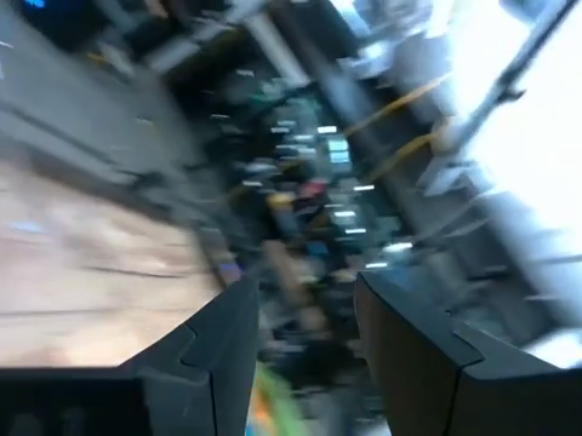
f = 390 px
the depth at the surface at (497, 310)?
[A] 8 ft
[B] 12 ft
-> [B] 12 ft
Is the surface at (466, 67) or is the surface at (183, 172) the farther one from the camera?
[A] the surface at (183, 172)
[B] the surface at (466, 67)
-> [A] the surface at (183, 172)
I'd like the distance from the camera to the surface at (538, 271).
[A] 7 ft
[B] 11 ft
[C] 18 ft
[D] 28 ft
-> [B] 11 ft
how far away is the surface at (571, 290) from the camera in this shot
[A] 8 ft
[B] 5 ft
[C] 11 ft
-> [C] 11 ft
